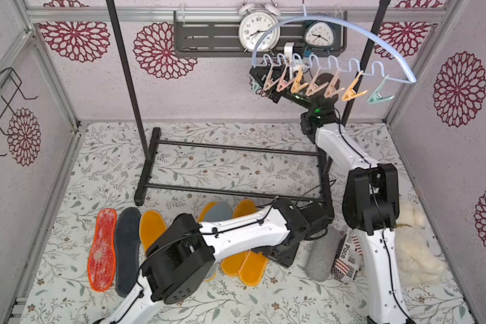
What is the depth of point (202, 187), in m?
1.056
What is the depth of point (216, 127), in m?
1.222
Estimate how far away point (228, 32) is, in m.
0.937
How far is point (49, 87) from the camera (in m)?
1.113
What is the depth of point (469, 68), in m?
0.895
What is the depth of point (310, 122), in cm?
82.9
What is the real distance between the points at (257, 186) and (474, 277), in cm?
62.8
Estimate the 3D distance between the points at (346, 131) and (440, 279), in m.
0.551
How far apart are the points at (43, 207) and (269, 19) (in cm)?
89.2
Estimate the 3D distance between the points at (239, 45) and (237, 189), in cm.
43.2
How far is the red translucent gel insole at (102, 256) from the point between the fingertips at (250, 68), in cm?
64.1
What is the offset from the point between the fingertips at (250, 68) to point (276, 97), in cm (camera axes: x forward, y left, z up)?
-2.6, -6.2, -8.0
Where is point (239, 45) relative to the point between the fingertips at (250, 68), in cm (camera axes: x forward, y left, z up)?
6.8, 2.5, 8.3
